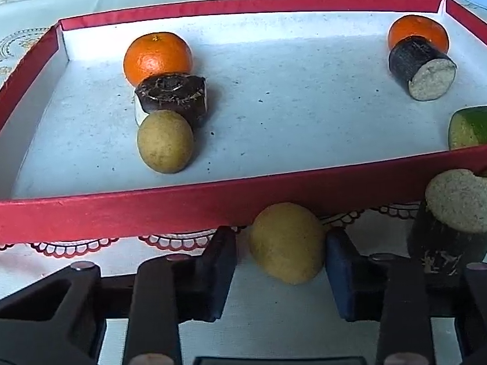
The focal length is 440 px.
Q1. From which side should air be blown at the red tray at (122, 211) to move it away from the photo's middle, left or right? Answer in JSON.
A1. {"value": "right"}

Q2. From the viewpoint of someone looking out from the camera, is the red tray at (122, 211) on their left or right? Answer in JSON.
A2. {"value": "left"}

